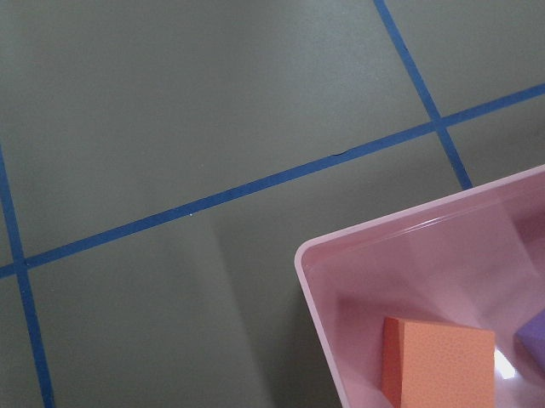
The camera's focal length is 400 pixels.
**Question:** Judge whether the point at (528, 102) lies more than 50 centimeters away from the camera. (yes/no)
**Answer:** No.

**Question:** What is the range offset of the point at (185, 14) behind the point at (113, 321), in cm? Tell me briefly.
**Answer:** The front-to-back separation from the point at (113, 321) back to the point at (185, 14) is 5.3 centimeters.

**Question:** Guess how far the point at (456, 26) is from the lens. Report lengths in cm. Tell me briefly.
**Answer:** The camera sees the point at (456, 26) at a depth of 39.0 centimeters.

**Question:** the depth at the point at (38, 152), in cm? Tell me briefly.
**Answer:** The distance between the lens and the point at (38, 152) is 37.6 centimeters.

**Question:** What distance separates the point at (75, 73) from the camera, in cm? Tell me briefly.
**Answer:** The camera is separated from the point at (75, 73) by 39.0 centimeters.

